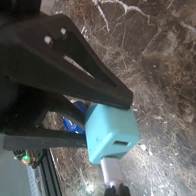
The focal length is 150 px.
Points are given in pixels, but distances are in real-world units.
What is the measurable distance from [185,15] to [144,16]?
0.065m

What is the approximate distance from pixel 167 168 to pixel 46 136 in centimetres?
14.0

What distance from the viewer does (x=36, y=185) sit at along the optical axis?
39.9 centimetres

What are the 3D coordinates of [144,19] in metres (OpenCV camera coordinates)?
(0.073, -0.110, 0.230)

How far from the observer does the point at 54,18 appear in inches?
4.35

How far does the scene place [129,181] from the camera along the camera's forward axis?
0.200 metres

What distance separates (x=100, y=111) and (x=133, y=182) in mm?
139

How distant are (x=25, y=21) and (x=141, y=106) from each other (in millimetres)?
163

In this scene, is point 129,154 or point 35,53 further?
point 129,154

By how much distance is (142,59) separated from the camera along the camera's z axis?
220 mm

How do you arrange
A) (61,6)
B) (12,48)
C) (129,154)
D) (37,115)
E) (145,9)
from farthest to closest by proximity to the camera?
(61,6) → (145,9) → (129,154) → (37,115) → (12,48)

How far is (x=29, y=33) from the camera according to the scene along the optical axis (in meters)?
0.082

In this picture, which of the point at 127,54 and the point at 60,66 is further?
the point at 127,54

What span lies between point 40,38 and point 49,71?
17 mm

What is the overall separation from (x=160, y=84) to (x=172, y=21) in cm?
7.9

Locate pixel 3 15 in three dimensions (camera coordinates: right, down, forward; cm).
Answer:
(-4.5, -3.7, 8.3)

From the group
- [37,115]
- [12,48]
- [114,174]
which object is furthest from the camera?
[37,115]

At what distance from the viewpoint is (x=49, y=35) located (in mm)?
94

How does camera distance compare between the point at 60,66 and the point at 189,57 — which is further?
the point at 189,57

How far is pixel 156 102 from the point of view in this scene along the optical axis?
0.626ft

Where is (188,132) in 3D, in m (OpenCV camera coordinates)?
(0.102, 0.036, 0.154)

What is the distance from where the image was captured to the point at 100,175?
0.795ft

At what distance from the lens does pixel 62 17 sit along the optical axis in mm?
116
